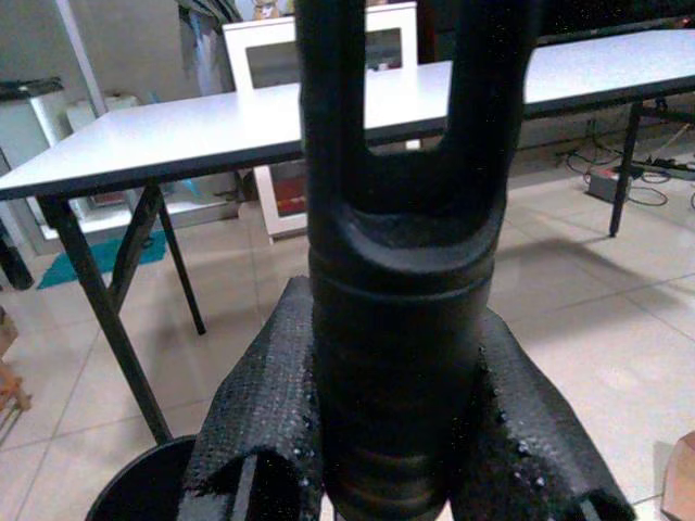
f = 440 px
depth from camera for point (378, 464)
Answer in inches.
2.6 in.

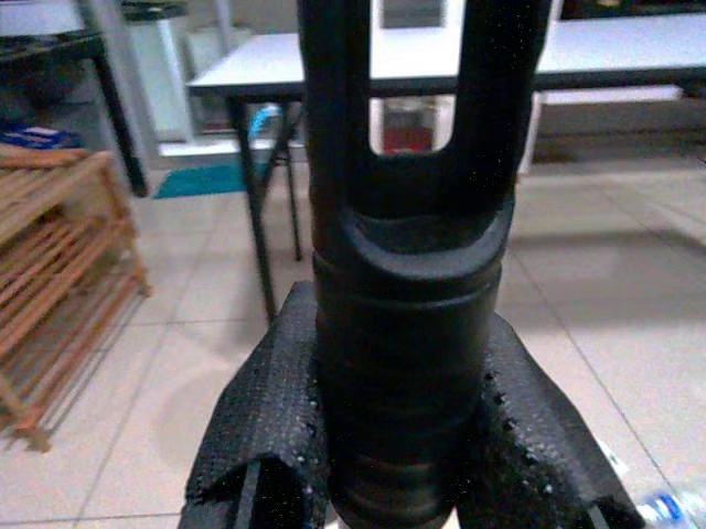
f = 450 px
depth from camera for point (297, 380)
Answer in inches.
2.4 in.

